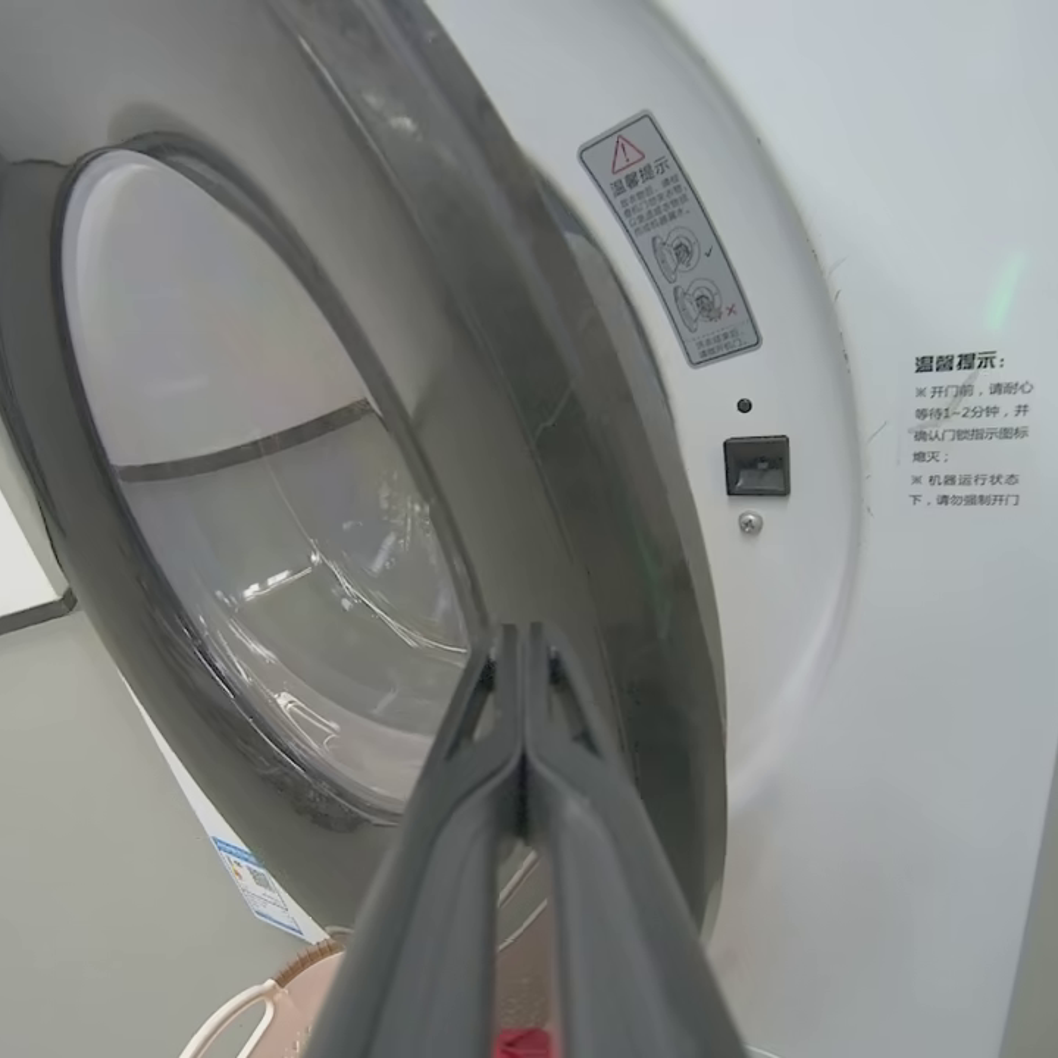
How many inches is the printed notice from the camera along each axis? The axes are x forward, y left, z up; give signed x, y, z. -> (9.2, -1.8, 5.4)
